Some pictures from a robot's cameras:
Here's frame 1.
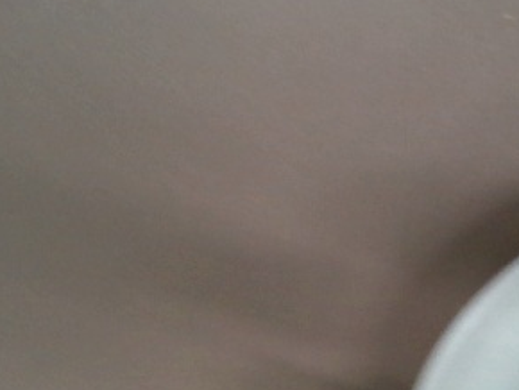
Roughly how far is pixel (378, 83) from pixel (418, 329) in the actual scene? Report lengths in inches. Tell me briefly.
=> Best guess: 3.2 inches.
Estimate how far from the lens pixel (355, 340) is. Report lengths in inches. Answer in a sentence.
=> The camera is 9.1 inches from pixel (355, 340).
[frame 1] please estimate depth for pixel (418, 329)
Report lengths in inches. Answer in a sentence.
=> It's 8.8 inches away.
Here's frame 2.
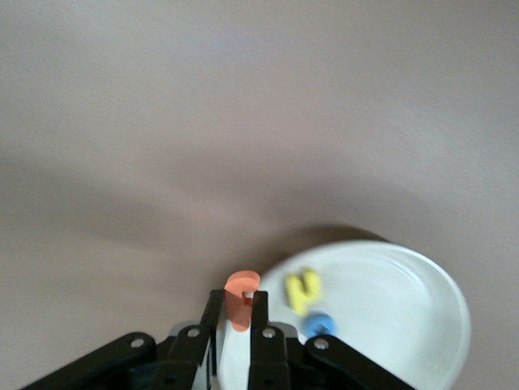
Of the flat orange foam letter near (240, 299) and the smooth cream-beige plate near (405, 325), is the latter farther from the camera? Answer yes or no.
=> yes
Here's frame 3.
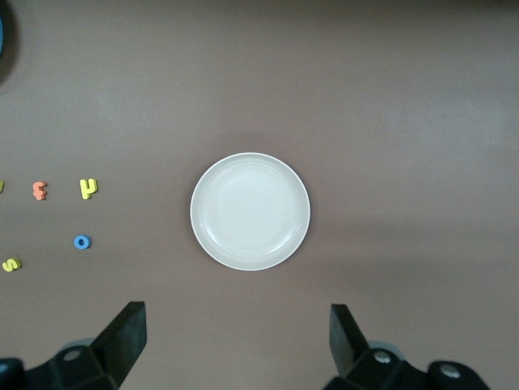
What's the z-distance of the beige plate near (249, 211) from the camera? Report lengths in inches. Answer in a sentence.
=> I'd say 21.2 inches.
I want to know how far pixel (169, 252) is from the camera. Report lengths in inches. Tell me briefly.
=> 21.7 inches.
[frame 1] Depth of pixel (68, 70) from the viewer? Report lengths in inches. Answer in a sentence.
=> I'd estimate 9.5 inches.
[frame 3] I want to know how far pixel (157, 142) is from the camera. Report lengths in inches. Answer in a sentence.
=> It's 20.8 inches away.
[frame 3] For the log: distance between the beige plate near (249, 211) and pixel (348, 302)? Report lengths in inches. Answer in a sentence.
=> The distance is about 9.6 inches.
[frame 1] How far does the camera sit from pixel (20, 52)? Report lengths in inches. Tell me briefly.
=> About 9.6 inches from the camera.
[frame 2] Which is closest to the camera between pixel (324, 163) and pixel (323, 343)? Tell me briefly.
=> Pixel (323, 343), by the look of it.
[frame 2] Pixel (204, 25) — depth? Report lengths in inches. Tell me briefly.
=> Looks like 7.4 inches.
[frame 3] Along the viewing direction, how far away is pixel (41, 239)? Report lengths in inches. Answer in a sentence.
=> It's 21.5 inches away.
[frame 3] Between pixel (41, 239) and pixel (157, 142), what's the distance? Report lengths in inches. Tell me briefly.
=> About 10.7 inches, straight-line.
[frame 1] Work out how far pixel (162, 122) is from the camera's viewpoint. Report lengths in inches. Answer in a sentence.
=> It's 9.2 inches away.
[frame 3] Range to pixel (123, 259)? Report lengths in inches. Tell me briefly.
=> Roughly 21.8 inches.
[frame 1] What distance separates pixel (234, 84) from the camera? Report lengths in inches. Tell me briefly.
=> 8.9 inches from the camera.
